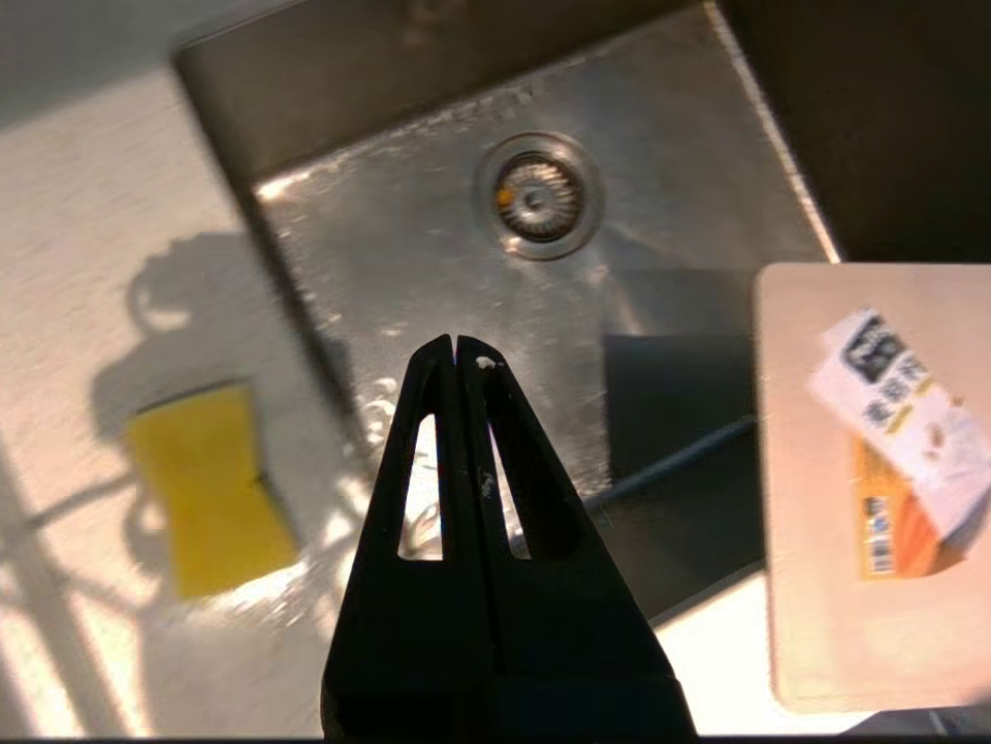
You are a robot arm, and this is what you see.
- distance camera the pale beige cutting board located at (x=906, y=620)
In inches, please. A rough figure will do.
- Close to 14 in.
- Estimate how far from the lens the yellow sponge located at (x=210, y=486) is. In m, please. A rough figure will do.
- I'd estimate 0.32 m.
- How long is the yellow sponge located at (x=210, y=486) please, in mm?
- 95 mm or so.
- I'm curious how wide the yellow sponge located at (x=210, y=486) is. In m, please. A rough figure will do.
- Close to 0.05 m.
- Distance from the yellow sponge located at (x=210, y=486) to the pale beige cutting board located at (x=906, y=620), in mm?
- About 381 mm.
